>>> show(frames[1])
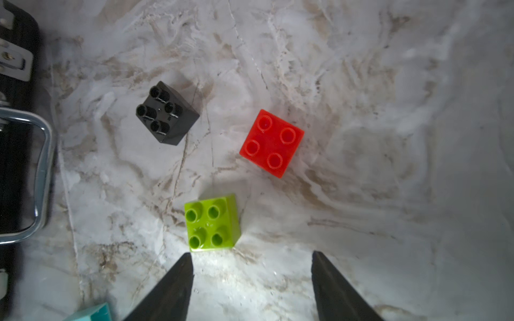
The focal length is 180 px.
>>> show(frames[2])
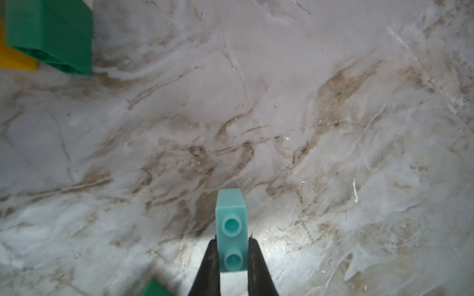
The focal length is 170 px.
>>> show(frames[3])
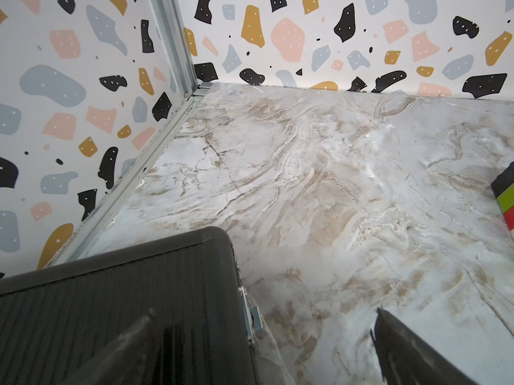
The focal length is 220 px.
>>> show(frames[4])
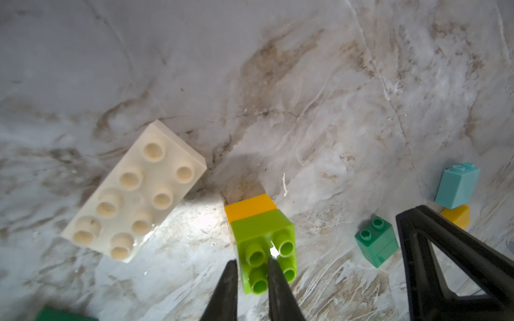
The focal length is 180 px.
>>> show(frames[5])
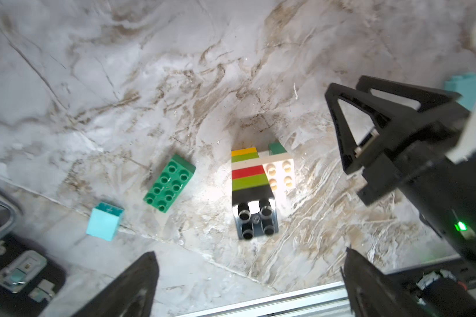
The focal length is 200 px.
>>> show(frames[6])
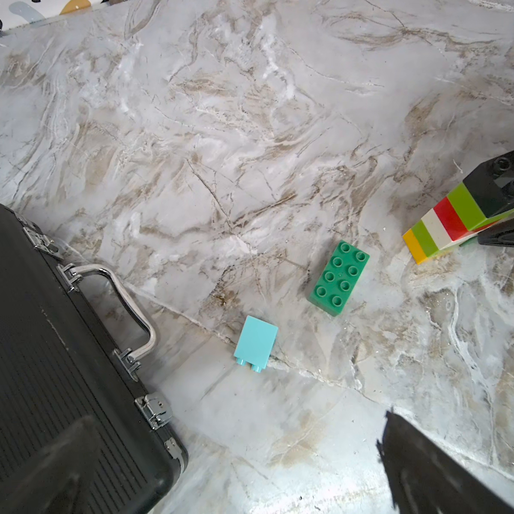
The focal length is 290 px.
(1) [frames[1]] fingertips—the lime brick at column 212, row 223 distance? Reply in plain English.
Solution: Roughly 40 mm.
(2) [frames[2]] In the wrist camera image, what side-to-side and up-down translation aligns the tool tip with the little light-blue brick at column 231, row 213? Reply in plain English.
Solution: 1 mm to the left and 26 mm up, then it's aligned.
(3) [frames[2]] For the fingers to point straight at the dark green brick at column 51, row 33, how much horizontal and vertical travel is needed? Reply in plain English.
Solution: 91 mm to the left and 101 mm up, roughly.
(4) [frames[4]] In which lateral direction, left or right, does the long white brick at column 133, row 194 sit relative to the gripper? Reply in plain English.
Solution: I'd say left.
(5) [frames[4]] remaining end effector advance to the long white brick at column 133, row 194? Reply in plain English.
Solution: Approx. 7 mm.
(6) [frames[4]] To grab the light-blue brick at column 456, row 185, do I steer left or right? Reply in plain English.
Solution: Right for the light-blue brick at column 456, row 185.
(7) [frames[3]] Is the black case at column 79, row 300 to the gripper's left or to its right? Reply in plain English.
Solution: Hmm, left.
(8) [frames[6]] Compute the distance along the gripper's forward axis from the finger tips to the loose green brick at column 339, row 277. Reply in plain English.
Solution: Roughly 182 mm.
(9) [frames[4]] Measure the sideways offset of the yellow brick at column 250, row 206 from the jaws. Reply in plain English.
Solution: That's 2 mm to the left.
